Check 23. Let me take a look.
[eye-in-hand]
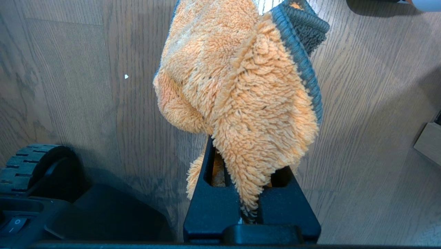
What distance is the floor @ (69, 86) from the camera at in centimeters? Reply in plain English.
Looks like 41.1 cm.
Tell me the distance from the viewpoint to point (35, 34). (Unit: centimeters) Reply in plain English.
Somewhere near 37.3 cm.
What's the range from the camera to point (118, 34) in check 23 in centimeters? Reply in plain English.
Approximately 36.9 cm.
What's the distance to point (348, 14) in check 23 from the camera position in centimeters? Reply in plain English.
Point (348, 14) in check 23 sits about 35.0 cm away.
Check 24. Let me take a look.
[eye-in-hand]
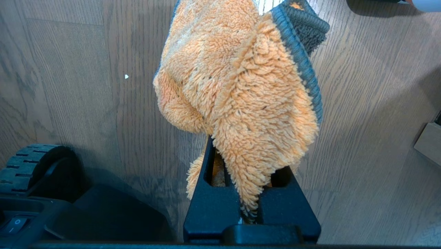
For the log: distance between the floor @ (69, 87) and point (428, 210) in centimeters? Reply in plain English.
Looks like 82.2 cm.
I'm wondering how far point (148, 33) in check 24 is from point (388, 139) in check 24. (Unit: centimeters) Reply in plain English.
That's roughly 49.5 cm.
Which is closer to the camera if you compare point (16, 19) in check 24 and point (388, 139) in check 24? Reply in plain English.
Pretty sure it's point (16, 19) in check 24.
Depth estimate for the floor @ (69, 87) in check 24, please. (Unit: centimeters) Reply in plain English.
The depth is 41.2 cm.
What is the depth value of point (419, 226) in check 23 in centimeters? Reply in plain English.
Approximately 52.6 cm.
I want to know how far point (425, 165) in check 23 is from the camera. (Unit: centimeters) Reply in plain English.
That's 45.7 cm.
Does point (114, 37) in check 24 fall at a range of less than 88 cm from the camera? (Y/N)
Y
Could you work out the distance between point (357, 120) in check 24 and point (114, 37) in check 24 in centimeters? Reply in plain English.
Best guess: 46.8 cm.
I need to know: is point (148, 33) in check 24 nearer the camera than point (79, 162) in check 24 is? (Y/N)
Y
